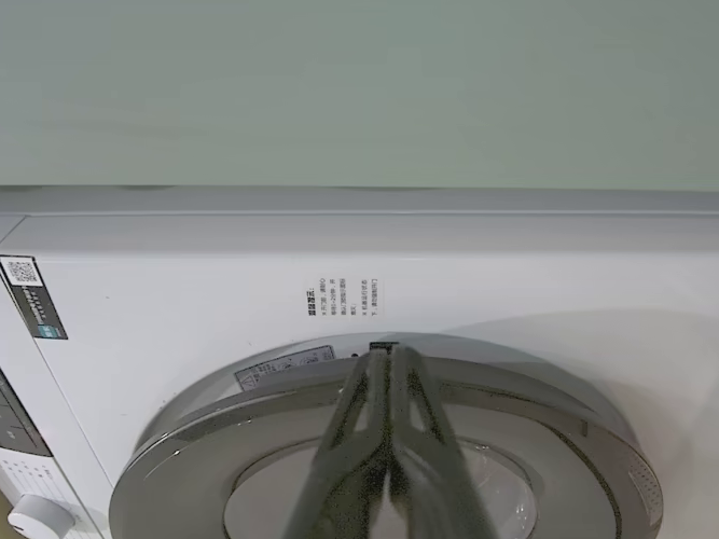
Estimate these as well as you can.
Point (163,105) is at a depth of 26.3 cm.
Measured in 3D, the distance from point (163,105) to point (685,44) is 26.3 cm.
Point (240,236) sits 30.8 cm from the camera.
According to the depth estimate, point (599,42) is 25.7 cm from the camera.
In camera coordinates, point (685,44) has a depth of 25.8 cm.
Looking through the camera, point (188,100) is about 26.3 cm away.
